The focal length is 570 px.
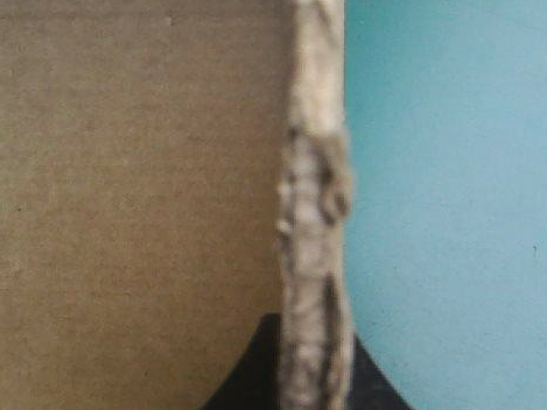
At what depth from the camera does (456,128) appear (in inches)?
15.54

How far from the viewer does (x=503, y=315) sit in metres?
0.354

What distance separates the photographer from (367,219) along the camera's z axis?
15.18 inches

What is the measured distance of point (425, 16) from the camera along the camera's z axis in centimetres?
42.3

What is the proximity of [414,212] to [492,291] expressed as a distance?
0.070 m

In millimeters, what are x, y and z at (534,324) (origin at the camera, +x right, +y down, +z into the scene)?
(160, 73, 349)

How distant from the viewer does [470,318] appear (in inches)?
14.04

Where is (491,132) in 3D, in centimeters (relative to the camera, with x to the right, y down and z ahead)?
(14.9, -5.0, 38.9)

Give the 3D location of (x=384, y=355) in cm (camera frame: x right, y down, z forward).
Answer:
(6.9, 9.4, 35.7)

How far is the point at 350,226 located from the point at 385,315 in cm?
6.3

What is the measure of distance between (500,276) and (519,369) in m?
0.057

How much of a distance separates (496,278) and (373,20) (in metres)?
0.209

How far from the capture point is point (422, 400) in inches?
13.60

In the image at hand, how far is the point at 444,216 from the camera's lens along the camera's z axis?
0.379 metres

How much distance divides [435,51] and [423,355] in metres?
0.215

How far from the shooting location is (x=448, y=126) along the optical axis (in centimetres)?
39.6

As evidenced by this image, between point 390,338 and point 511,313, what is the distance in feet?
0.250

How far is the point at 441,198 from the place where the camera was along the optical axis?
0.382 meters
